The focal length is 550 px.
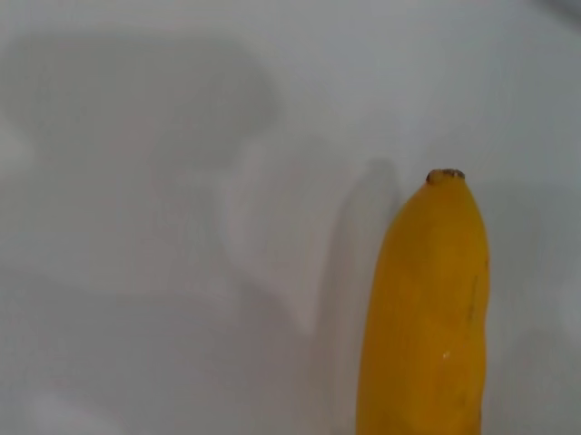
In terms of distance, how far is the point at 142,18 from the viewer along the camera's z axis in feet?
0.639

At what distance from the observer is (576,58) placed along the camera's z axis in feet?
0.895

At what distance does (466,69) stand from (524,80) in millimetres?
34

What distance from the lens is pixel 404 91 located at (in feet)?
0.752

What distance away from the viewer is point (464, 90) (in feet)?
0.786

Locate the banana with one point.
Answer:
[427, 309]

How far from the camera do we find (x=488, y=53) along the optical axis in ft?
0.811

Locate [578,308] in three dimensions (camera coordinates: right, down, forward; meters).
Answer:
(0.133, 0.040, 0.252)

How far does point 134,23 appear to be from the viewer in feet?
0.636

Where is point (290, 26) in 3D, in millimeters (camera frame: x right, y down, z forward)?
(2, -74, 213)

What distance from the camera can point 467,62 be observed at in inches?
9.52

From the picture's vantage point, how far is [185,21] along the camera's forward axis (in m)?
0.199
